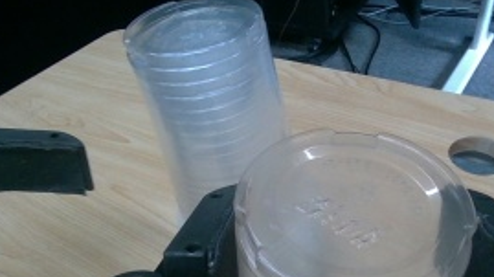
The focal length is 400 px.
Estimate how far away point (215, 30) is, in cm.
13.3
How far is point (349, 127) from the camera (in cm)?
38.5
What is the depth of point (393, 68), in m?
1.596
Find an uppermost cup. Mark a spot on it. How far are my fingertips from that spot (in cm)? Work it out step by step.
Where the fingertips would meet: at (335, 220), depth ≈ 11.2 cm
Uppermost cup: at (195, 32), depth ≈ 13.3 cm
Ahead = object depth − fingertip depth = 13.3 − 11.2 = 2.1 cm
Right of the fingertips ≈ -4.5 cm
Down from the fingertips ≈ -6.2 cm
Distance = √(ahead² + right² + down²) = √(2.1² + (-4.5)² + (-6.2)²) = 7.9 cm
